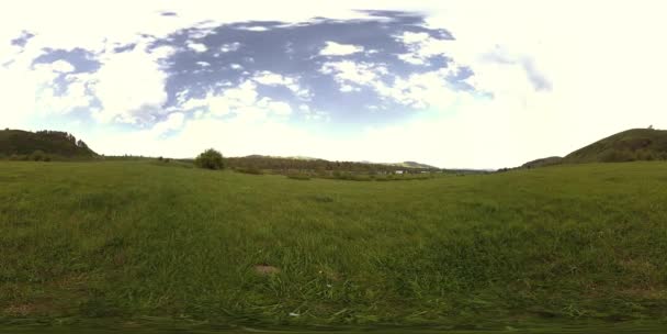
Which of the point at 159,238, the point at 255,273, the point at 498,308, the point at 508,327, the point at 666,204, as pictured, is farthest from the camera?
the point at 666,204

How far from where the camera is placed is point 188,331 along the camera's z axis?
307 inches

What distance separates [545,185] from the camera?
26734mm

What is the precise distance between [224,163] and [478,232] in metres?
63.5

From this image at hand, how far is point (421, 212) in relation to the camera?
841 inches

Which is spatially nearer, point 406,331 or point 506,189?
point 406,331

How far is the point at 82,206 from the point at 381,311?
1703cm

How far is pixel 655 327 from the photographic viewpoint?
8.40 metres

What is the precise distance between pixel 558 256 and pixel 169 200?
18.8 metres

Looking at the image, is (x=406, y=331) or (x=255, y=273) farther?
(x=255, y=273)

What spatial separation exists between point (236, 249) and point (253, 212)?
225 inches

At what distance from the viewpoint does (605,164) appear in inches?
1561

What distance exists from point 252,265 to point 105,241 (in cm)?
658

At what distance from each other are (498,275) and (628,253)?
5.58 m

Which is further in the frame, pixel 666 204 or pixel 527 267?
pixel 666 204

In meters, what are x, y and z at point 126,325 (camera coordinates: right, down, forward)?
(-4.47, 3.43, 8.62)

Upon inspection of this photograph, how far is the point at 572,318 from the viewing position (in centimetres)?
991

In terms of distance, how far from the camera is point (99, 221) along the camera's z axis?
18266 millimetres

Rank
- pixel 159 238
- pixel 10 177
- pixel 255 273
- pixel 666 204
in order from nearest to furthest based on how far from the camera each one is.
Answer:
pixel 255 273
pixel 159 238
pixel 666 204
pixel 10 177

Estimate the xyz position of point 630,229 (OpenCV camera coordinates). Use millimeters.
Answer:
(12838, 2682, 17250)

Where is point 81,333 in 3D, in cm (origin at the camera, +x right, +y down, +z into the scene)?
(-468, 309, 741)

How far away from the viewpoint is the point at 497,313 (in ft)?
34.1

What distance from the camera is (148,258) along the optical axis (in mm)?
14438
